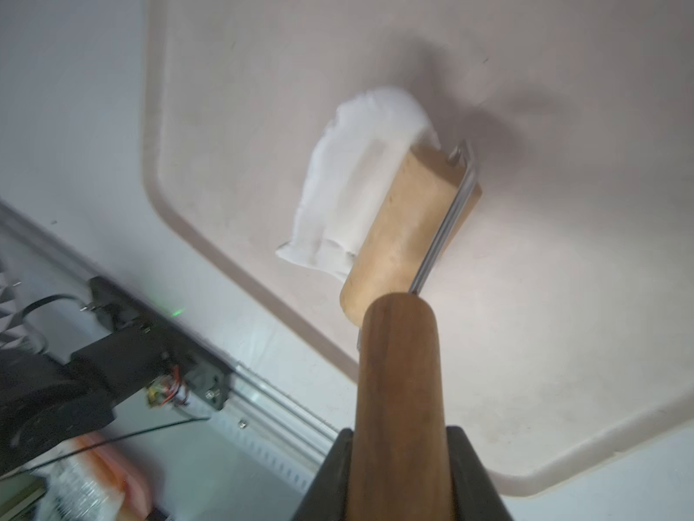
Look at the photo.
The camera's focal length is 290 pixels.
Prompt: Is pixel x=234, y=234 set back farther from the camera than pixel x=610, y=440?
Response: yes

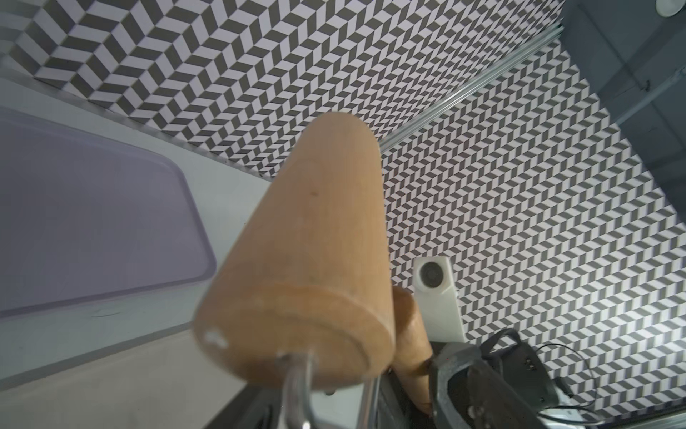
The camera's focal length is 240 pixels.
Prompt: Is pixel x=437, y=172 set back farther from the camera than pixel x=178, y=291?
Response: yes

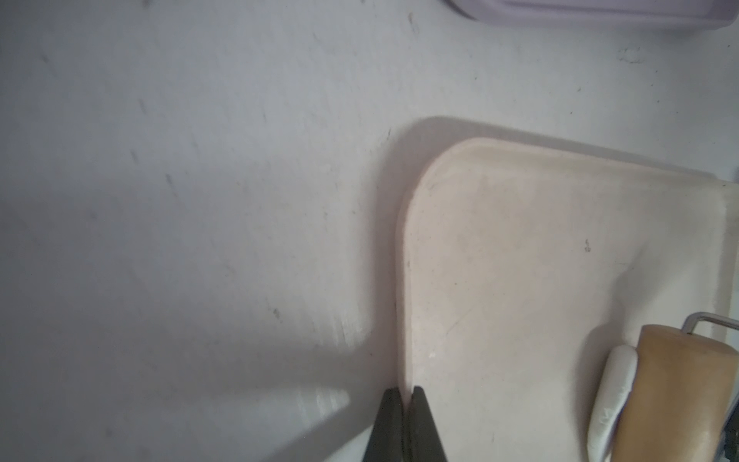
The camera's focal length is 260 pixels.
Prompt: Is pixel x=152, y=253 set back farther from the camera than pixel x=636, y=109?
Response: no

